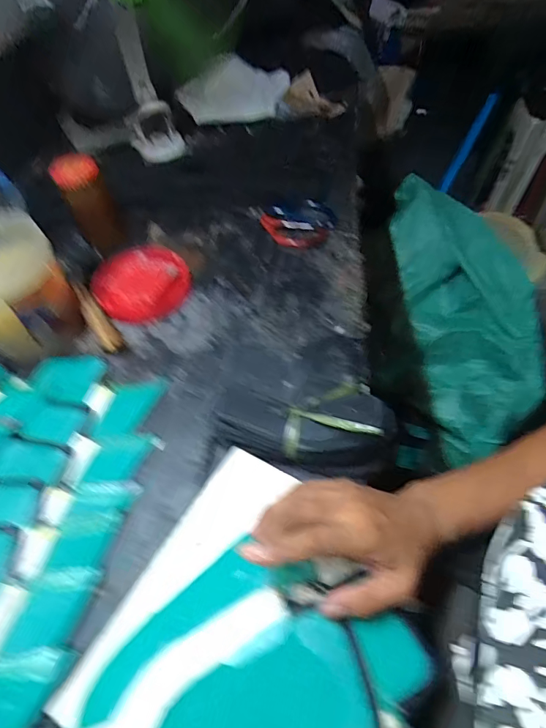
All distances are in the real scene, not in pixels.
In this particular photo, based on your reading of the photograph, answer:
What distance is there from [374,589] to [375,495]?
6.8cm

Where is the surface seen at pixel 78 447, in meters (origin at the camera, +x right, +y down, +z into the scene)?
(-0.191, 0.082, 0.403)

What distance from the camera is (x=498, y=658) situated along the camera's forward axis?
210 millimetres

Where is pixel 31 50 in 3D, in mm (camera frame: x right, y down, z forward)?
(-365, -474, 622)

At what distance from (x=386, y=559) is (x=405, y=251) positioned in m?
0.817

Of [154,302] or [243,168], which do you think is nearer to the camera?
[154,302]

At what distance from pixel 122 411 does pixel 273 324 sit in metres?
0.200

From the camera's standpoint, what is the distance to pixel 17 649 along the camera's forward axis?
11.94 inches

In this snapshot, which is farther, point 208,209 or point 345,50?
point 345,50

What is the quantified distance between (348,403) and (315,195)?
406 millimetres

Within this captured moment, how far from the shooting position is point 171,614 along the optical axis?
29.9 centimetres

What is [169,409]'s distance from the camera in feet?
1.438

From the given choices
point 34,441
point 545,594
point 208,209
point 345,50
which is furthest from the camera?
point 345,50

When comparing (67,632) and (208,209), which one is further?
(208,209)

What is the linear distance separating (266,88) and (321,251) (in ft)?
1.593

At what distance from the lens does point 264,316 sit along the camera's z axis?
51.1cm

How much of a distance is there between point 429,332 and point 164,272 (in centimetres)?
67.4

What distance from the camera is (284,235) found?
1.974ft

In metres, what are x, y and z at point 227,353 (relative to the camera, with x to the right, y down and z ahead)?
(-0.054, -0.012, 0.482)

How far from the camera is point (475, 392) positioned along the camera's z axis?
960mm

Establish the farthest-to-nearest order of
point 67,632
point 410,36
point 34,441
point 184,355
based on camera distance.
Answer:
1. point 410,36
2. point 184,355
3. point 34,441
4. point 67,632

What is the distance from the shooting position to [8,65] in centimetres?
64.4

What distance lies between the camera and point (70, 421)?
1.383 feet
